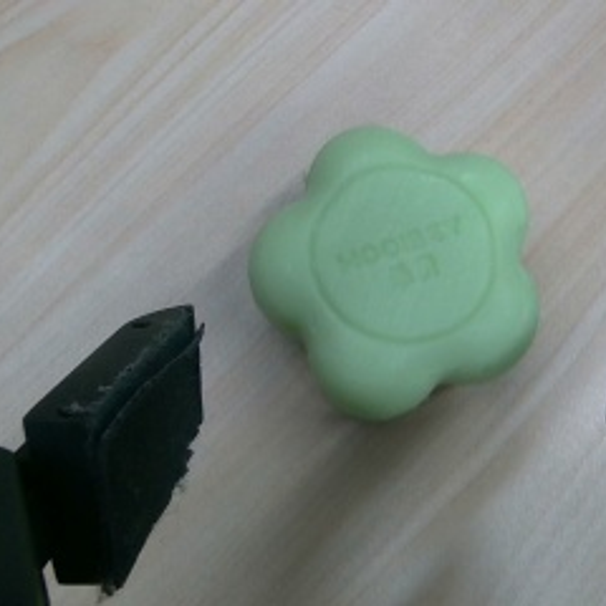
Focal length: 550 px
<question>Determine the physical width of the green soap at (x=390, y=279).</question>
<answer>5.8 centimeters</answer>
